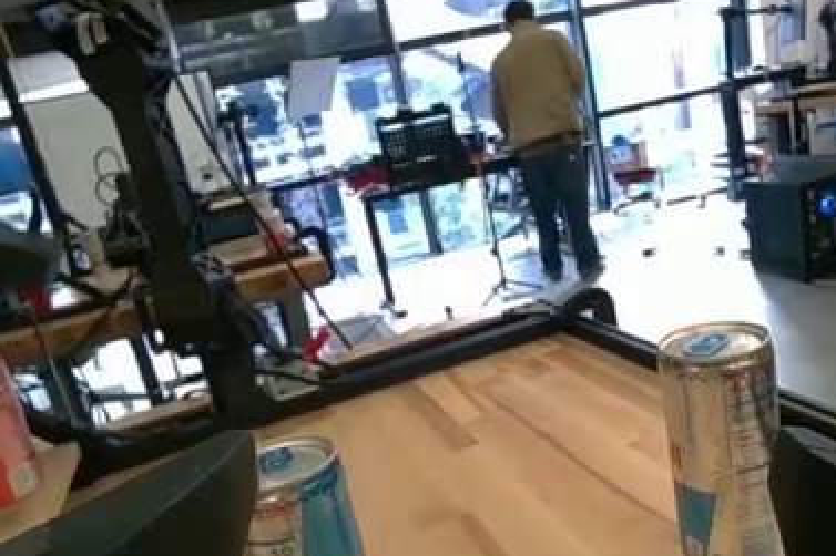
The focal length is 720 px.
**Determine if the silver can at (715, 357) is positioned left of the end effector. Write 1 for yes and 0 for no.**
0

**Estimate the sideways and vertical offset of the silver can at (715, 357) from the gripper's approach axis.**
10.4 cm to the right; 6.1 cm down.

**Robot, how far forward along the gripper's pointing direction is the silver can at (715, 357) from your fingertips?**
About 20.9 cm.

